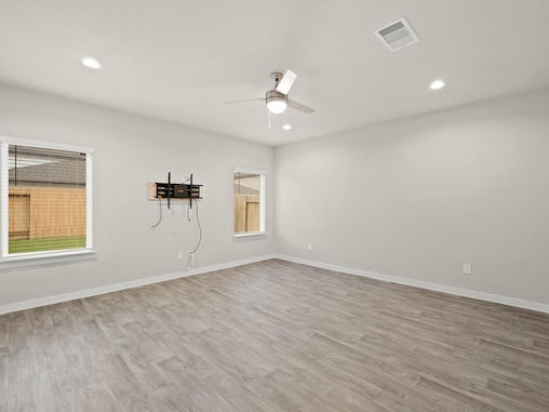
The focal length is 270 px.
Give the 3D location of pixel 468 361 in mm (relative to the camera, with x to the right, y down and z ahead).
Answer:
(1580, 1261, 2149)

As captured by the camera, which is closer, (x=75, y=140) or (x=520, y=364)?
(x=520, y=364)

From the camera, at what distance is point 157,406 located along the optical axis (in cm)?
176

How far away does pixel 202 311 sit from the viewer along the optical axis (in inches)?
128

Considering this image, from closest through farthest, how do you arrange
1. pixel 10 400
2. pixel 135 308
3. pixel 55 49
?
pixel 10 400 < pixel 55 49 < pixel 135 308

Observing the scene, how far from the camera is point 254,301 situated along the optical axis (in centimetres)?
357

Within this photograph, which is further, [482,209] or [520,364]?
[482,209]

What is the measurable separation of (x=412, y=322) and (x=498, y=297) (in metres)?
1.49

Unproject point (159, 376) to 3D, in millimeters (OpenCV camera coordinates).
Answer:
(-842, 1257, 2054)

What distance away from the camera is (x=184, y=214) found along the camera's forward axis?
478 cm

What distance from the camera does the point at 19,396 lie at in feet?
6.17

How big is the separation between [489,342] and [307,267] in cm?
323

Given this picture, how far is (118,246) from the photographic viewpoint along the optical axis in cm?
408

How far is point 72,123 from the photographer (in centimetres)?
368

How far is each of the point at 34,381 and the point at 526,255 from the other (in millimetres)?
4986

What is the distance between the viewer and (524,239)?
10.5 feet

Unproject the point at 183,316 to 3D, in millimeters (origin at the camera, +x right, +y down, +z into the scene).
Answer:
(-1026, 1247, 3133)

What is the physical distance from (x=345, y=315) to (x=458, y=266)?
192 centimetres

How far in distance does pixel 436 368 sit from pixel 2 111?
5.13 meters

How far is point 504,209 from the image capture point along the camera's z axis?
333 centimetres

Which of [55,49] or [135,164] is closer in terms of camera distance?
[55,49]

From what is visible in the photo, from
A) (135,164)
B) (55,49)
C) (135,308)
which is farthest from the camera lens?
(135,164)

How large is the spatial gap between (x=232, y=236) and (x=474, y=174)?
4.19 meters
